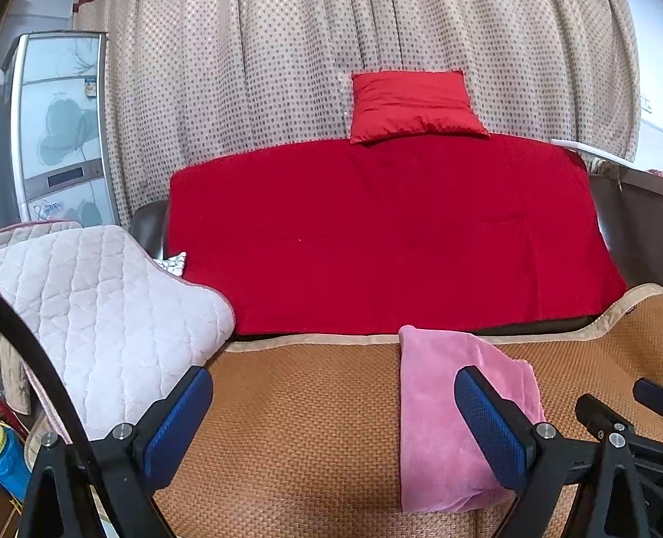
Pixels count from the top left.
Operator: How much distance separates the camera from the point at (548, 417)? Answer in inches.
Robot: 13.0
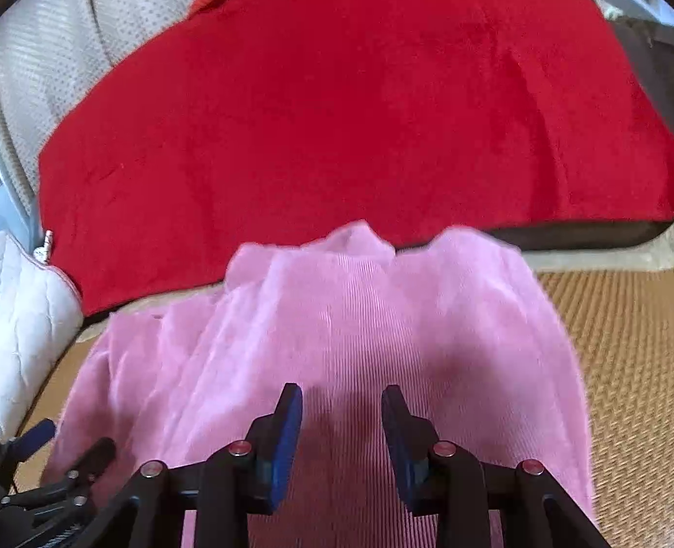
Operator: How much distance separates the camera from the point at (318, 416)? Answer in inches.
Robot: 4.9
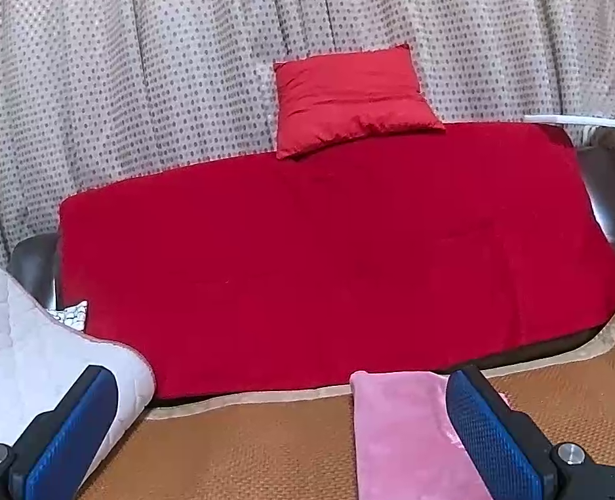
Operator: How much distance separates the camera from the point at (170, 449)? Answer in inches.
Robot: 22.5
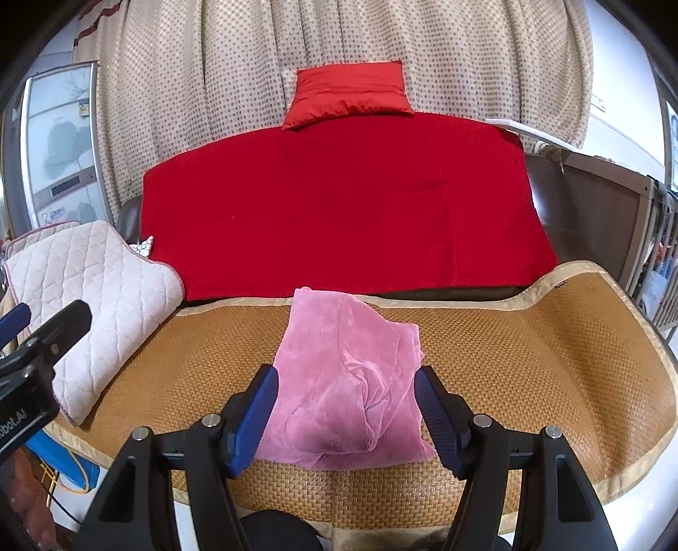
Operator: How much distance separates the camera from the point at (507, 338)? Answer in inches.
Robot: 17.6
